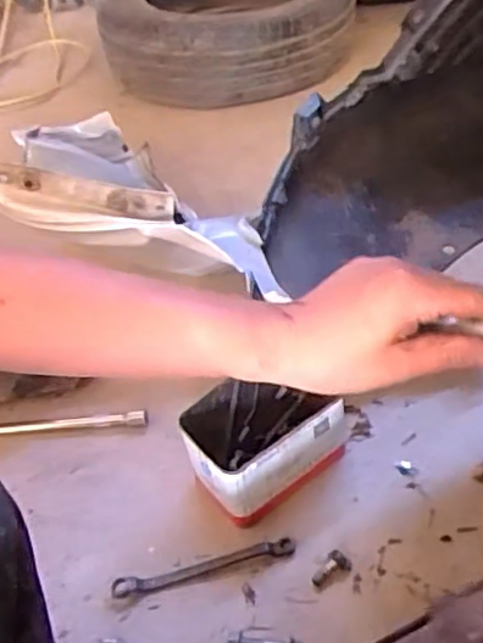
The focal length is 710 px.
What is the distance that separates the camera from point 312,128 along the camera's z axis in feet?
2.111

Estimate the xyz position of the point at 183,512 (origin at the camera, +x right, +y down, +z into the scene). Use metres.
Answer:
(-0.066, 0.219, 0.824)

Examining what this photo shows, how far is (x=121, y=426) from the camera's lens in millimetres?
927

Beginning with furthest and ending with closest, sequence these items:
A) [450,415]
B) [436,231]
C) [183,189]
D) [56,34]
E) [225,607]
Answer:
[56,34] > [183,189] > [450,415] > [225,607] > [436,231]

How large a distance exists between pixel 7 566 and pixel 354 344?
0.732 ft

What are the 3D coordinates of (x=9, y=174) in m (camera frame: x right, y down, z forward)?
(-0.295, -0.187, 0.924)

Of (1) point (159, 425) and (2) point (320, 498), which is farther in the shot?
(1) point (159, 425)

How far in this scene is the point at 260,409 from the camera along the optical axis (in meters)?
0.829

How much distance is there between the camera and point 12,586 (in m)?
0.408

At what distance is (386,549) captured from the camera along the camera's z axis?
29.93 inches

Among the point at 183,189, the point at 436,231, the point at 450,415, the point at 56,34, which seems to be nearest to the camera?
the point at 436,231

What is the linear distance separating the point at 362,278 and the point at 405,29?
38.5 centimetres

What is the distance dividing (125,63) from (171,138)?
0.706ft

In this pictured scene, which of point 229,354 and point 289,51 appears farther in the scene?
point 289,51

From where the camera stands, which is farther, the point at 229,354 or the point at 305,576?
the point at 305,576

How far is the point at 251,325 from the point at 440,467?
1.667 feet

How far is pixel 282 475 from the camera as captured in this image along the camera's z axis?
776mm

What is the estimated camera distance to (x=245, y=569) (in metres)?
0.764

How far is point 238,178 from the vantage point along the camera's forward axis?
1400mm

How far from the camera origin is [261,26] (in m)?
1.428

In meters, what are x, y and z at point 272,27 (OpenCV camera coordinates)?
(0.064, -0.596, 1.439)

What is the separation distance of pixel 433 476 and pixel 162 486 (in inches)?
12.56

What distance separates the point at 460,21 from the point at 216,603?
63.5 cm
